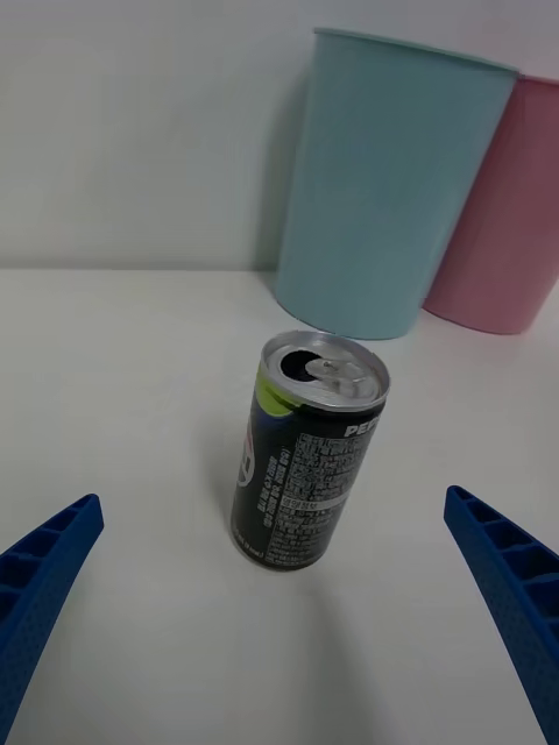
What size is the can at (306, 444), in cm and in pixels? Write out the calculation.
Actual span ≈ 11.1 cm
Edges: (275, 569), (334, 336)
Span in the image = √((334 − 275)² + (569 − 336)²) = 240 px
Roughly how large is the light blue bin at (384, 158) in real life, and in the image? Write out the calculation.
Actual span ≈ 22.0 cm
Edges: (362, 337), (418, 47)
Span in the image = √((418 − 362)² + (337 − 47)²) = 295 px
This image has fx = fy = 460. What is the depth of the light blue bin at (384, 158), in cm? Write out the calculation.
Depth = focal length × actual span ÷ span in the image = 460 × 22.0 ÷ 295 = 34.3 cm
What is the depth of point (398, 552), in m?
0.235
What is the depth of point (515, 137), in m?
0.390
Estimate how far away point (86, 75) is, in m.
0.365
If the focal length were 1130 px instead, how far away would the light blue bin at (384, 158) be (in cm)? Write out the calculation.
Depth = focal length × actual span ÷ span in the image = 1130 × 22.0 ÷ 295 = 84.3 cm
